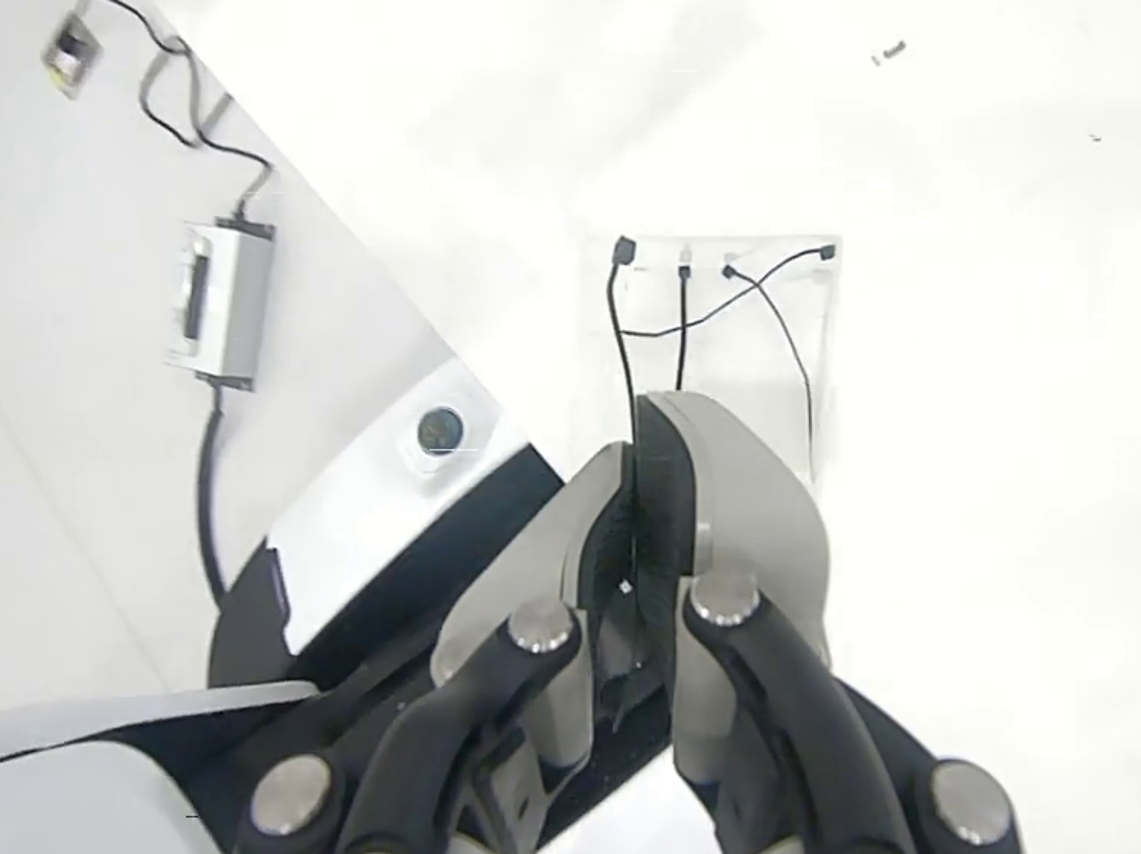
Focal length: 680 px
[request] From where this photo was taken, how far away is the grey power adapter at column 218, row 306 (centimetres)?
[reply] 112.7 centimetres
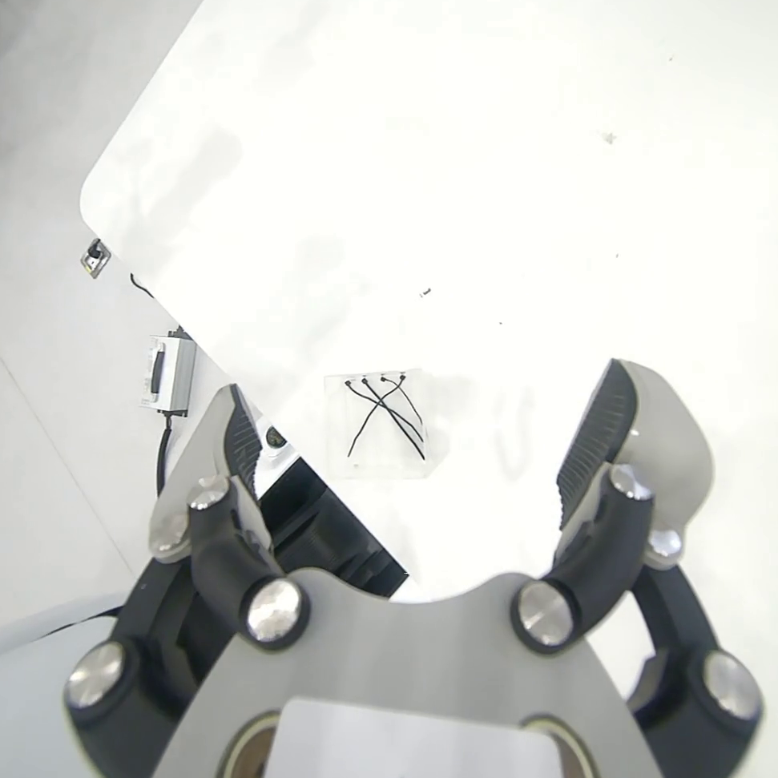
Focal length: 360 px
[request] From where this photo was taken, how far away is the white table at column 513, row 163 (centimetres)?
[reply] 33.5 centimetres
